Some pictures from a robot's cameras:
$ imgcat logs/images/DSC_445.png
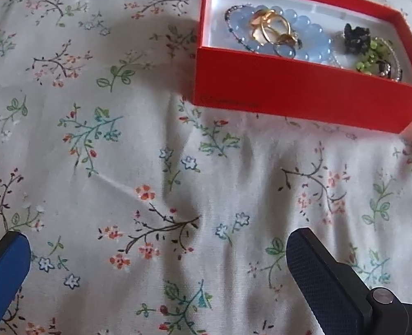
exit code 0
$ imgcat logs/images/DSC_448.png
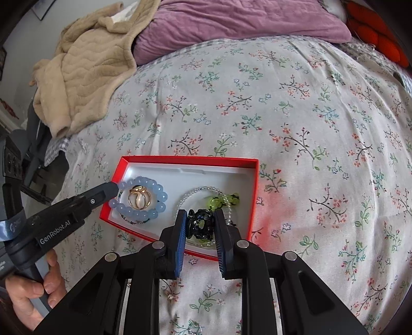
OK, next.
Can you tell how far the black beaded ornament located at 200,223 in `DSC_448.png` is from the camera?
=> 11.9 centimetres
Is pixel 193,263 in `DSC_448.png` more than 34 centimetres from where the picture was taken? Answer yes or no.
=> no
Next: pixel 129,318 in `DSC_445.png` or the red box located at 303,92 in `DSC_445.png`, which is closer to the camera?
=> pixel 129,318 in `DSC_445.png`
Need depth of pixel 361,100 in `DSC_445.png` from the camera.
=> 18.7 centimetres
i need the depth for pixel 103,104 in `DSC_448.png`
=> 36.7 centimetres
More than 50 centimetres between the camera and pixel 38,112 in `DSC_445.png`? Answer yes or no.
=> no
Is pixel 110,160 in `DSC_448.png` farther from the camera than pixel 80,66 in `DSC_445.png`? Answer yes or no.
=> yes
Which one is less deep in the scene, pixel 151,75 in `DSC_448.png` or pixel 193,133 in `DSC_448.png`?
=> pixel 193,133 in `DSC_448.png`
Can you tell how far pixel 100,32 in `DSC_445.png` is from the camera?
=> 22.8 centimetres
